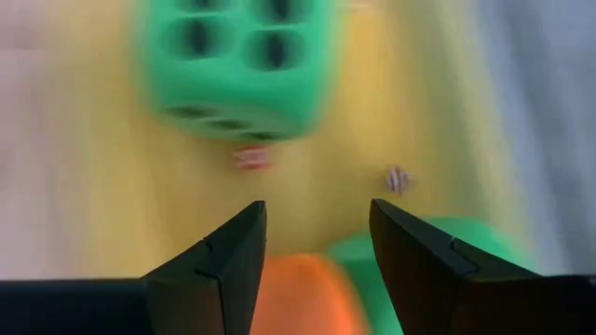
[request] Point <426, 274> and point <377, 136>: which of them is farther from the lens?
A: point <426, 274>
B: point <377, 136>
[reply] B: point <377, 136>
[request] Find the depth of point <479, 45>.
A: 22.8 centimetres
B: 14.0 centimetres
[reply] A: 22.8 centimetres
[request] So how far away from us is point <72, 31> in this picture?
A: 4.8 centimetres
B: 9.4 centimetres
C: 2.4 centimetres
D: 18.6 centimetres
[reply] D: 18.6 centimetres
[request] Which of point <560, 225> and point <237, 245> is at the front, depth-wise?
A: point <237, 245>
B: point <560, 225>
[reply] A: point <237, 245>
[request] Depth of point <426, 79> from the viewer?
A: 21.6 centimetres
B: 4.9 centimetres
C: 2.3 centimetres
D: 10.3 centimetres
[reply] A: 21.6 centimetres
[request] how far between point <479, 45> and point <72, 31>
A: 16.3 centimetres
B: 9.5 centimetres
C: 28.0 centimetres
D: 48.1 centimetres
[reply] C: 28.0 centimetres
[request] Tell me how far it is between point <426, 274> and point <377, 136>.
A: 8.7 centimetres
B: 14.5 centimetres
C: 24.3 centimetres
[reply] B: 14.5 centimetres
